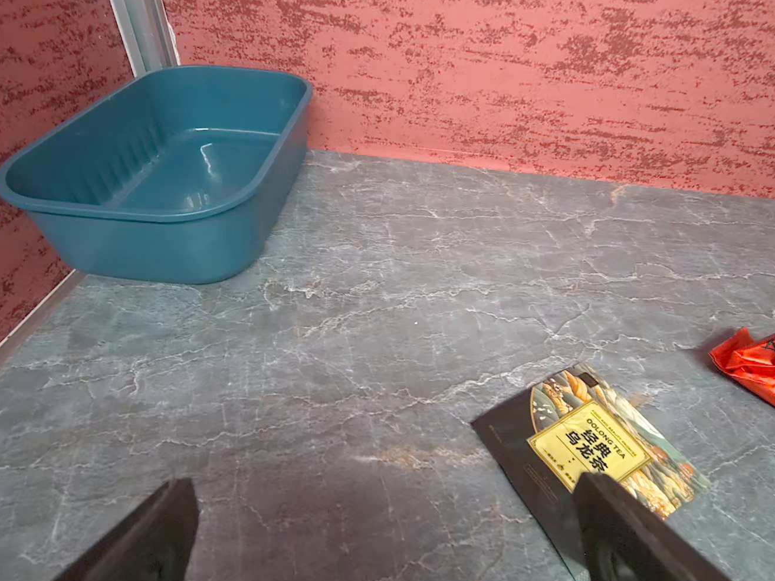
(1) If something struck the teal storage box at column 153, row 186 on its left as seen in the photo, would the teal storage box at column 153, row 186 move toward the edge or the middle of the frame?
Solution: the middle
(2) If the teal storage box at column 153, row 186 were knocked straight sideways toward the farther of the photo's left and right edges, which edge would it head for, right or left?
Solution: right
